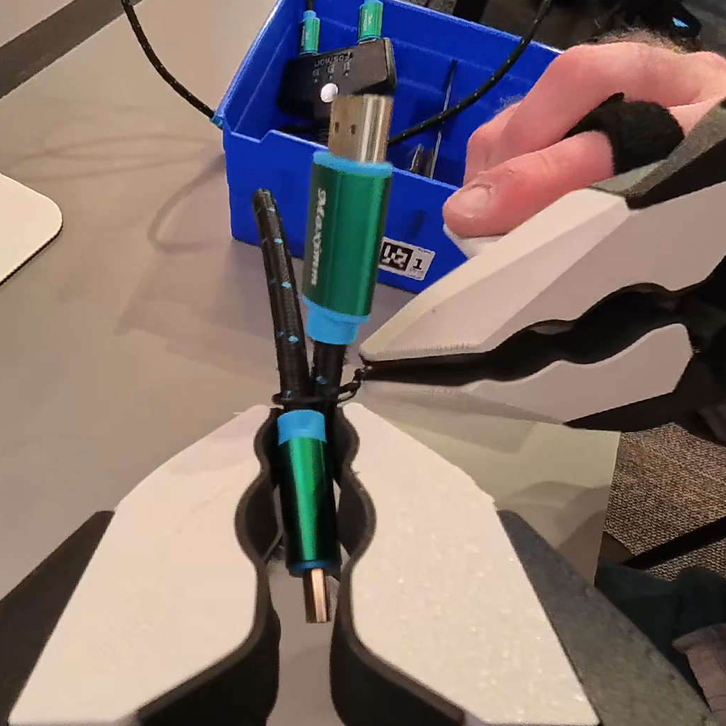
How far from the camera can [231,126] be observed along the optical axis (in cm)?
40.2

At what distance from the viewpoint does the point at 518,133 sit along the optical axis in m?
0.196

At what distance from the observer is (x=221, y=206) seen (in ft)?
1.580

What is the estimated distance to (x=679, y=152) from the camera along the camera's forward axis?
5.61 inches

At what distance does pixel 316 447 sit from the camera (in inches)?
4.38

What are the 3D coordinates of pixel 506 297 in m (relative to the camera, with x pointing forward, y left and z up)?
(0.136, -0.031, 0.013)

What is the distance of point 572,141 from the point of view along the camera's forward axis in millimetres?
172

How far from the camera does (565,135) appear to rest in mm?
189

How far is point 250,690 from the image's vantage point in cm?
6.4

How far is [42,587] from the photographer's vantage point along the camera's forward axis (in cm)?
7.1

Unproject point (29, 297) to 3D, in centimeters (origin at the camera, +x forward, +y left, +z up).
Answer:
(38.3, 23.3, 4.3)
